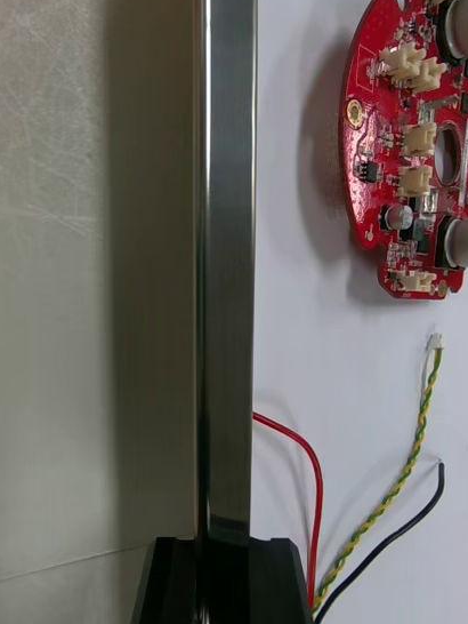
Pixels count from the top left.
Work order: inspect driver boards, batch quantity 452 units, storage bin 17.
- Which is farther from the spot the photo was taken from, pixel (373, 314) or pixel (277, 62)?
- Pixel (373, 314).
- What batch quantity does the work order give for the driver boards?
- The work order gives a batch quantity of 452 units.
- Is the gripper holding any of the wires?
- No, none of the wires appears to be held by the gripper.
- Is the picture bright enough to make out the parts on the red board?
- Yes, the lighting is bright enough to make out the connectors and other parts on the board.
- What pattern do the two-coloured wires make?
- The green and yellow wires are twisted around each other in a spiral.
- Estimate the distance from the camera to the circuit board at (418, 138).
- Approx. 14.8cm.
